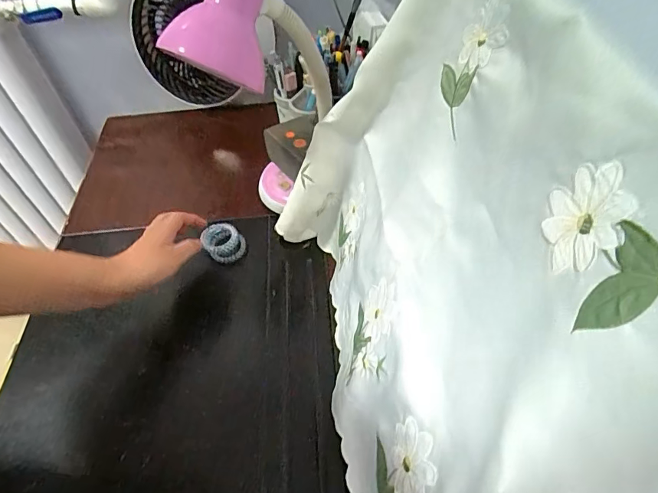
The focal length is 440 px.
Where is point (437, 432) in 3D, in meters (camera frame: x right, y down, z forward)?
(0.078, 0.135, 0.307)

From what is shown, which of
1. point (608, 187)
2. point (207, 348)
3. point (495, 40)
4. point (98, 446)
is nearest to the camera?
point (608, 187)

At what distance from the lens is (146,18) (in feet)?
2.680

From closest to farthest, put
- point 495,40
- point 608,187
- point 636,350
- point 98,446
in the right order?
point 636,350, point 608,187, point 495,40, point 98,446

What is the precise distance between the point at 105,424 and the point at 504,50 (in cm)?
57.9

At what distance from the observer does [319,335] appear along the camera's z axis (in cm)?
61.0

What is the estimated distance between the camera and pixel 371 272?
0.446m

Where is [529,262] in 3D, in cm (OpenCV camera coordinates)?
(12.8, 1.0, 27.3)

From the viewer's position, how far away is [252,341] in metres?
0.609

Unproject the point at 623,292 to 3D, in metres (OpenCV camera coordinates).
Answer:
(0.141, 0.022, 0.202)

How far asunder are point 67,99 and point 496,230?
1.053 metres

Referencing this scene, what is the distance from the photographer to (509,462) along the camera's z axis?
0.227 meters

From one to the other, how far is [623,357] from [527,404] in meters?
0.061

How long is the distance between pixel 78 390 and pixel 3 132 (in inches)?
29.59

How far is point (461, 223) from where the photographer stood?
13.83 inches

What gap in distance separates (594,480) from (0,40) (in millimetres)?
1142

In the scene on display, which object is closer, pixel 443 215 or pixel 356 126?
pixel 443 215

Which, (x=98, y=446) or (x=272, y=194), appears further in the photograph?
(x=272, y=194)

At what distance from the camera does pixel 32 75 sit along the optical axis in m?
0.954

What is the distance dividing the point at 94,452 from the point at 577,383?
528mm

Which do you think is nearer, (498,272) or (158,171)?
(498,272)

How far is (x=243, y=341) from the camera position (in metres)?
0.610

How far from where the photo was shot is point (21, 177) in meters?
1.090
